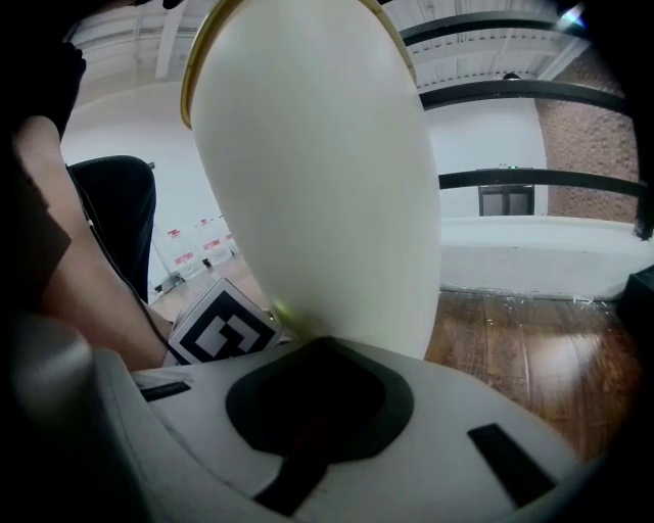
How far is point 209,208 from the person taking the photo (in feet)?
5.473

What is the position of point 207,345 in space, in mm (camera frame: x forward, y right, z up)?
(83, -82, -60)

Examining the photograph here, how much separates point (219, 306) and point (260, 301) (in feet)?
1.535

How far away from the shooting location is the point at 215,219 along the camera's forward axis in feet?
5.619

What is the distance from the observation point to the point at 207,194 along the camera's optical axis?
164.5 cm

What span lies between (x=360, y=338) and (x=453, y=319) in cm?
24.6

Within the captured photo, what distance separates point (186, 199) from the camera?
1.469 m

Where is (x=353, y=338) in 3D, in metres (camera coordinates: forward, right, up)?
(0.101, 0.019, -0.056)

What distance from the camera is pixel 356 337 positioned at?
101 millimetres

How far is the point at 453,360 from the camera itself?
0.541 ft

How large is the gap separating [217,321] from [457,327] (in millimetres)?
332

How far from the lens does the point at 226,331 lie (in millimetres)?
92

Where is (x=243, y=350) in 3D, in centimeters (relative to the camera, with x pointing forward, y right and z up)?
(9.5, -6.0, -6.7)

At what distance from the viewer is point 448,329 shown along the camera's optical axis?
21.3 centimetres

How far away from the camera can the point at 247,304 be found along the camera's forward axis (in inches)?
4.11
